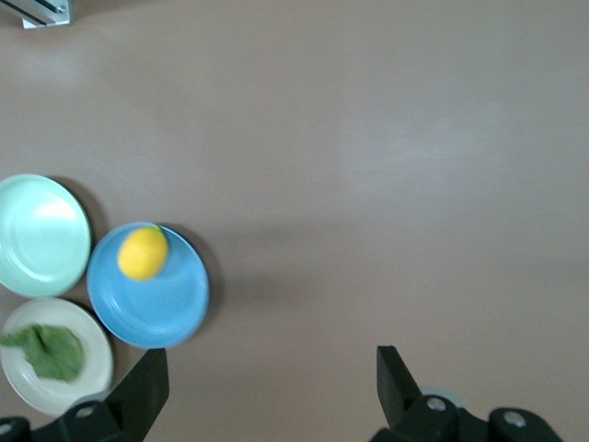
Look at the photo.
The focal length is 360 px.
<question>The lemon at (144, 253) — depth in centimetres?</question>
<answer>50.5</answer>
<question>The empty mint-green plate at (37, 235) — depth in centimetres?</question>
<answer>58.9</answer>
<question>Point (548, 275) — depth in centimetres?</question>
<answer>48.7</answer>
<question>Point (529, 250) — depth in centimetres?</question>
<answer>48.7</answer>
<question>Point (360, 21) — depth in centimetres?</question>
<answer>49.3</answer>
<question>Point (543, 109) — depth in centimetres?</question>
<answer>47.0</answer>
